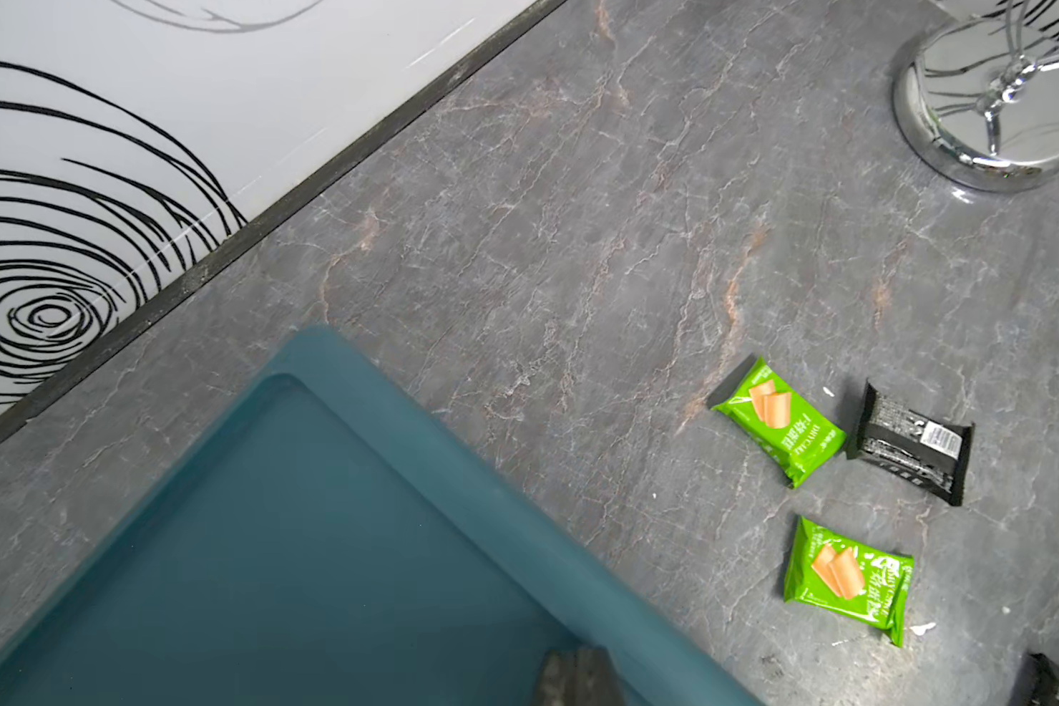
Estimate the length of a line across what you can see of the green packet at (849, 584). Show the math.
Physical span ≈ 4.2 cm
Edges: (839, 612), (864, 544)
Span in pixels = √((864 − 839)² + (612 − 544)²) = 72 px
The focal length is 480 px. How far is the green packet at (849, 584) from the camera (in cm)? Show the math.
Distance = focal length × physical span ÷ span in pixels = 480 × 4.2 ÷ 72 = 28.0 cm
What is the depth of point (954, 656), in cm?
29.9
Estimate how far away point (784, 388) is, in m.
0.330
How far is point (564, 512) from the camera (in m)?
0.324
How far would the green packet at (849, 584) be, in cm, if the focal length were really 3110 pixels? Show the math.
Distance = focal length × physical span ÷ span in pixels = 3110 × 4.2 ÷ 72 = 181.4 cm
